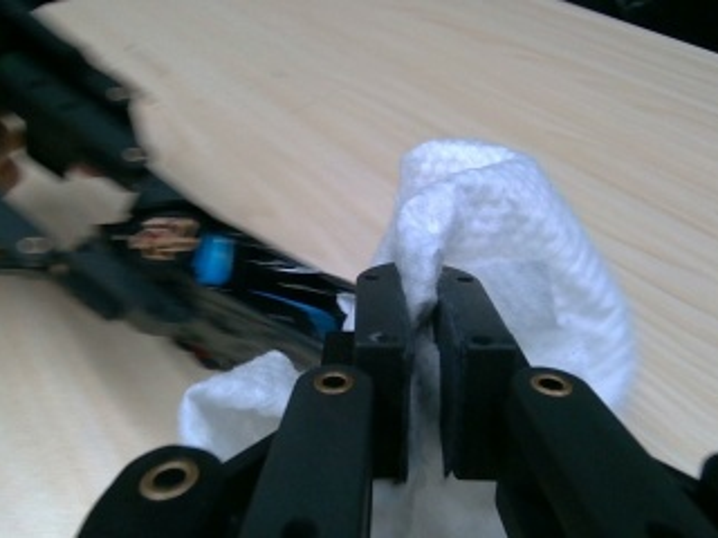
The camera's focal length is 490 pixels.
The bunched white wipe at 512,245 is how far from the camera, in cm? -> 12.1 centimetres, roughly.
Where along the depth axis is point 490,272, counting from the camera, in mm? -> Roughly 122 millimetres from the viewpoint.
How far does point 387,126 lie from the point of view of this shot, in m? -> It's about 0.290 metres away.
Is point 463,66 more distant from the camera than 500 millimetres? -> nope
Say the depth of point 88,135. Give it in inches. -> Point 88,135 sits about 6.0 inches away.
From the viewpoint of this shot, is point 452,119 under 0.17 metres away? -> nope
